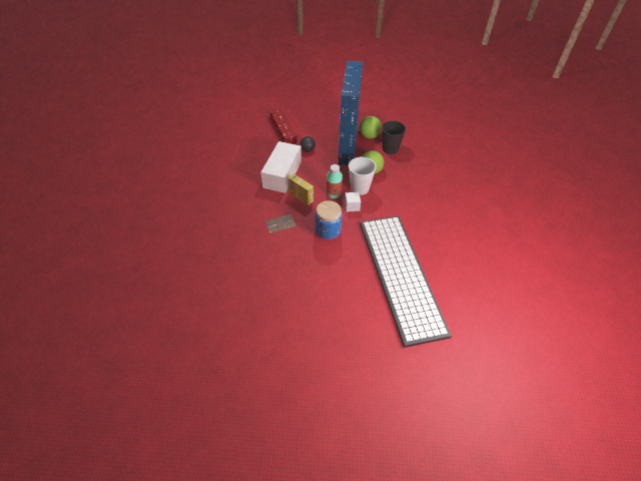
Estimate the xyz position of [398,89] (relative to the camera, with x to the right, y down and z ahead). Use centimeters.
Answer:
(33.1, -64.2, 190.4)

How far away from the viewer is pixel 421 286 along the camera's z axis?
126.4 cm

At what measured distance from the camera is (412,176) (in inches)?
61.68

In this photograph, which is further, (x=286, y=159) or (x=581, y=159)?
(x=581, y=159)

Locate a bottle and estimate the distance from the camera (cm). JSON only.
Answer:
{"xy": [334, 181], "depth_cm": 144.0}

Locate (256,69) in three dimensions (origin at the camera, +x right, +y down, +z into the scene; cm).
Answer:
(-28.4, -76.3, 199.5)

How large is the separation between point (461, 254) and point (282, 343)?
0.602 metres

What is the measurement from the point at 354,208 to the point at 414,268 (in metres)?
0.288

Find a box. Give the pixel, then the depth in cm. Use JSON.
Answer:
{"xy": [280, 166], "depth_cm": 148.6}

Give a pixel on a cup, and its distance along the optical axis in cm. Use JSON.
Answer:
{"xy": [361, 180], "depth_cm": 144.5}

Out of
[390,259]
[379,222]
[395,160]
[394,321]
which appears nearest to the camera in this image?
[394,321]

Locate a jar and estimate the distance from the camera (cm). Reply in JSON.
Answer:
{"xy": [328, 219], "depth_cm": 131.5}

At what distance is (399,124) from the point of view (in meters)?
1.610

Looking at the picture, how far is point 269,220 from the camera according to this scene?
1.433 meters

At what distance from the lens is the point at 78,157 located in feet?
5.308

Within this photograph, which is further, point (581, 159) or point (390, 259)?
point (581, 159)

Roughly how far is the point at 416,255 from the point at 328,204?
0.304 m

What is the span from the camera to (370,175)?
4.703 ft

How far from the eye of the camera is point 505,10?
237.5cm

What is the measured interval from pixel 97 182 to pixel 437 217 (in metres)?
1.155

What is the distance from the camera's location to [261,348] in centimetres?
115.9
